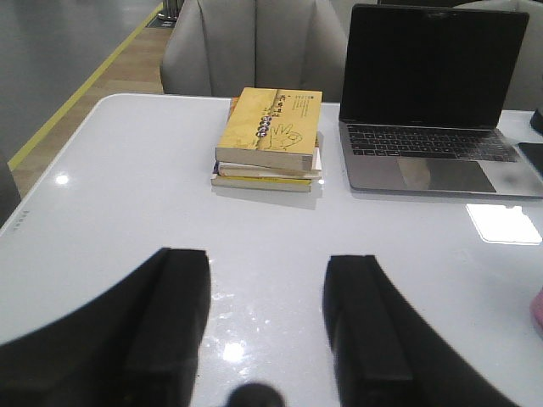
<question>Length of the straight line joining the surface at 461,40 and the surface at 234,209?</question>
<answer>My estimate is 49.0 centimetres.</answer>
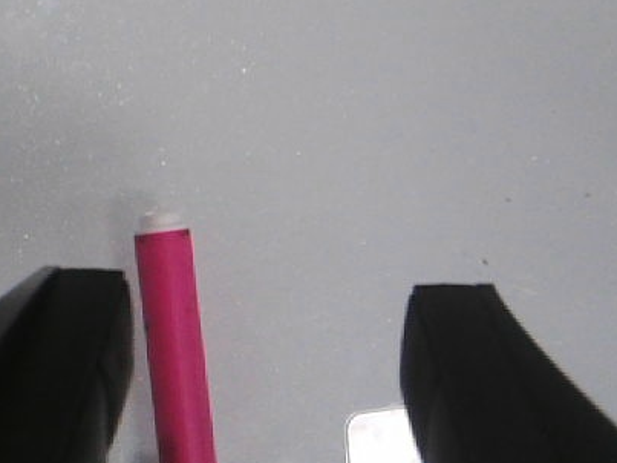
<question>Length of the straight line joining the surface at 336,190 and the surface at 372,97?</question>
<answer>My estimate is 3.2 centimetres.</answer>
